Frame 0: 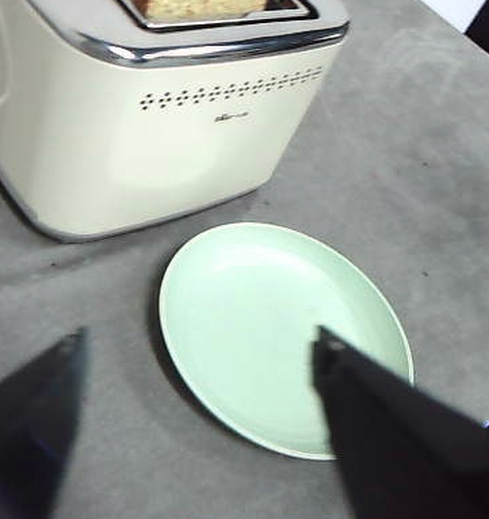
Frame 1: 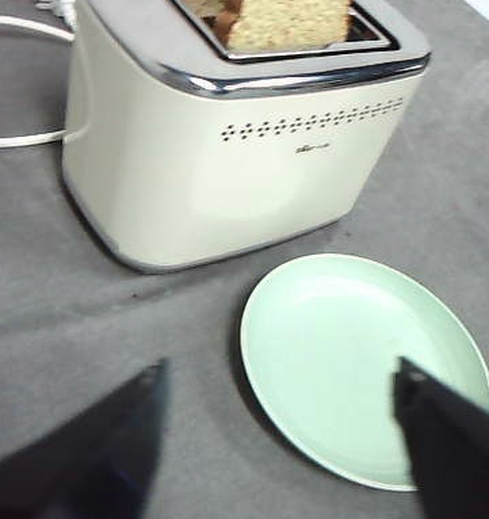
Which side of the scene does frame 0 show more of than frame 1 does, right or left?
right
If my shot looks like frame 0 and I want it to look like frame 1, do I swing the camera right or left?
left
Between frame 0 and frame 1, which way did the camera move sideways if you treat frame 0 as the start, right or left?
left
